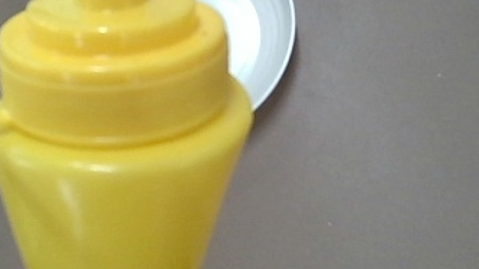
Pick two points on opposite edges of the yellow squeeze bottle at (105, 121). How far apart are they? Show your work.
True size ≈ 3.7 cm
Edge pixels: (0, 88), (233, 163)
Size in the image = √((233 − 0)² + (163 − 88)²) = 245 px
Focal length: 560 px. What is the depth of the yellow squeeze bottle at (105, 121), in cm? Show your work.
Depth = focal length × true size ÷ size in the image = 560 × 3.7 ÷ 245 = 8.5 cm
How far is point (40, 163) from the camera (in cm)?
7.8
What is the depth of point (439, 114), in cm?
41.4
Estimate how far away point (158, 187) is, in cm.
7.9
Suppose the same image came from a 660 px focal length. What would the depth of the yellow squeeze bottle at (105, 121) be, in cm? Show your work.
Depth = focal length × true size ÷ size in the image = 660 × 3.7 ÷ 245 = 10.0 cm
